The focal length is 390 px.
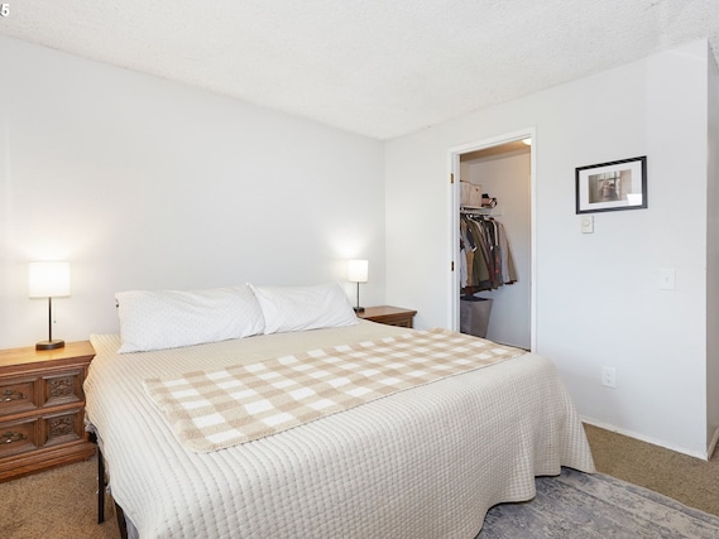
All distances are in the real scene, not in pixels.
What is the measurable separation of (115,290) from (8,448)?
3.21 ft

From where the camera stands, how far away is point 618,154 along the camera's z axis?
8.08 feet

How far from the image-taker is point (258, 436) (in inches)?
43.5

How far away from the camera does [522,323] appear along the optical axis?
4454 millimetres

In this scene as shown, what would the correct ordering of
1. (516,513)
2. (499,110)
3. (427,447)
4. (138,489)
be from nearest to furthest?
(138,489)
(427,447)
(516,513)
(499,110)

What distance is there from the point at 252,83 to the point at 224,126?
42cm

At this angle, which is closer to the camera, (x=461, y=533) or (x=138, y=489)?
(x=138, y=489)

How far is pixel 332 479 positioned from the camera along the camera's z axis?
106 cm

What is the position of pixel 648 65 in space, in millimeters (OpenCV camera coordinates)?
(1724, -1220, 2337)

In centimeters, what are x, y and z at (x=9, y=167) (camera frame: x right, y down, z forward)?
(-197, -58, 218)

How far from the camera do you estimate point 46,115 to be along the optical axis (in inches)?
89.8

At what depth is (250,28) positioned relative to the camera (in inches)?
80.2

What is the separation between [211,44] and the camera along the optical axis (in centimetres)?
221

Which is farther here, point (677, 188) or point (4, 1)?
point (677, 188)

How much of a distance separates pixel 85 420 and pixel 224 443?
1.48m

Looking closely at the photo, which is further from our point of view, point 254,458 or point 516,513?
point 516,513

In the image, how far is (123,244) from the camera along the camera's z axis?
255cm

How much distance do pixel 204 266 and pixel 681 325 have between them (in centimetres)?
308

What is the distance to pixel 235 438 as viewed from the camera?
1.09 metres

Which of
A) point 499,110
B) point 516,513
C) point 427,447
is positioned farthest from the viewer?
point 499,110

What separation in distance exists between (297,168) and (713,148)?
2.83m

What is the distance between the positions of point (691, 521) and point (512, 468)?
792 millimetres

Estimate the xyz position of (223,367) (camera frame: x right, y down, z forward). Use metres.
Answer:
(-0.63, 0.45, 1.78)
